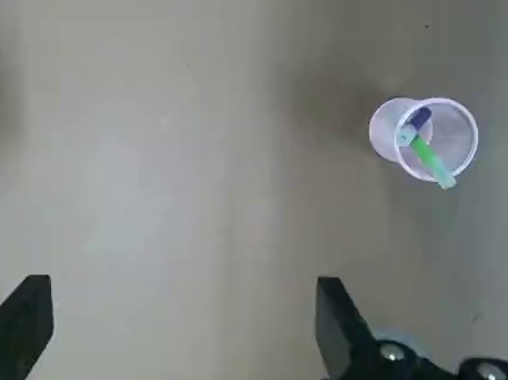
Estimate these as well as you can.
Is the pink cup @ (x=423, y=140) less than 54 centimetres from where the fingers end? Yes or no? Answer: yes
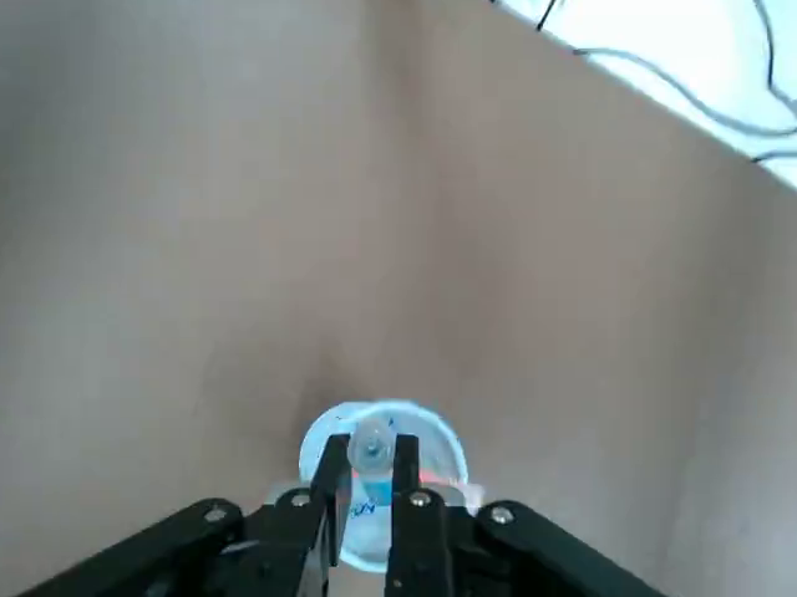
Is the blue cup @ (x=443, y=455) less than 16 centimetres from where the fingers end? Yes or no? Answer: yes
